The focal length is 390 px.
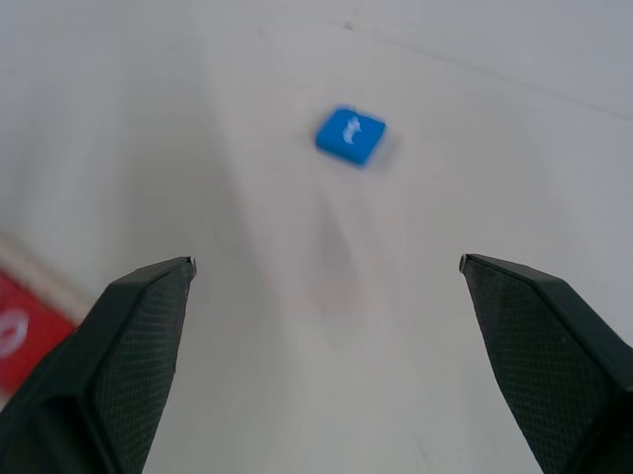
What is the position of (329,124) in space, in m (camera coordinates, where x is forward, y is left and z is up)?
(0.217, -0.010, 0.062)

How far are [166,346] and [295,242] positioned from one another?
4.34 inches

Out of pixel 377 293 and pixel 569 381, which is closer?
pixel 569 381

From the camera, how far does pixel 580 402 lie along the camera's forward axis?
2.38 inches

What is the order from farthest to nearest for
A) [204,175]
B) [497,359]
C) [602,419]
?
[204,175] > [497,359] > [602,419]

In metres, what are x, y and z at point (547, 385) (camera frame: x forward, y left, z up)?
(0.068, -0.042, -0.026)

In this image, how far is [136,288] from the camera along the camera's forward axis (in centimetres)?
7.2

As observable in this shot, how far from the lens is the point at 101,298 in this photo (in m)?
0.069

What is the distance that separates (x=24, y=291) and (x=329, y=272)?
136 mm

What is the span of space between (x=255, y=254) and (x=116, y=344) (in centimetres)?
12.3

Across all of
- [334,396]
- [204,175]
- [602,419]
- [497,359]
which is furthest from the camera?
[204,175]

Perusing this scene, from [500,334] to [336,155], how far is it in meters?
0.147

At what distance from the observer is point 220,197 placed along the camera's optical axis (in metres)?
0.201

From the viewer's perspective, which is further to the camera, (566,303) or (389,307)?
(389,307)

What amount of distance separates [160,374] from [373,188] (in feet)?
0.489

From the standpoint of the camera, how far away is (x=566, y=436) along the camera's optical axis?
2.49 inches

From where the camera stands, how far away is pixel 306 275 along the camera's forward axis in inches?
7.00

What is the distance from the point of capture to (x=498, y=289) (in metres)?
0.084

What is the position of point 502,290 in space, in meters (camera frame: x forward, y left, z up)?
(0.082, -0.041, -0.012)

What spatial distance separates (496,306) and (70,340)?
0.082 meters

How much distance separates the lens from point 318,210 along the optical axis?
0.197 m

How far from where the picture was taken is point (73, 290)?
0.562 ft

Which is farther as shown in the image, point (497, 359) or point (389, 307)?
point (389, 307)
